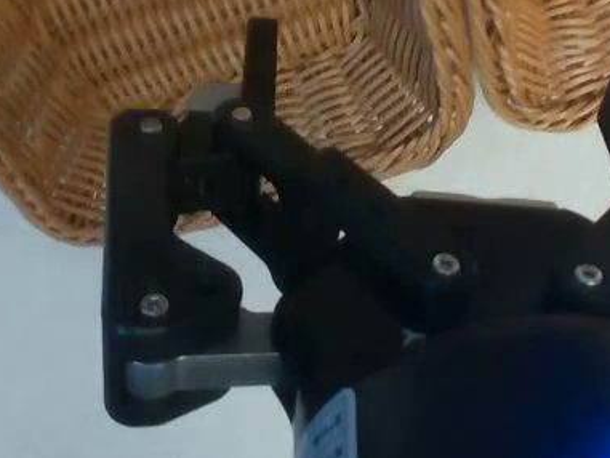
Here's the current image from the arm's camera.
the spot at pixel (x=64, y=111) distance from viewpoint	43 centimeters
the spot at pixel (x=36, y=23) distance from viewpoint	41 centimeters
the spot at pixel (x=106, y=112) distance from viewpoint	44 centimeters
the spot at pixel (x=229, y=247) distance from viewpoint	53 centimeters
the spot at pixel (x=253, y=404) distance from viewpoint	63 centimeters
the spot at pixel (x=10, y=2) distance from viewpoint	40 centimeters
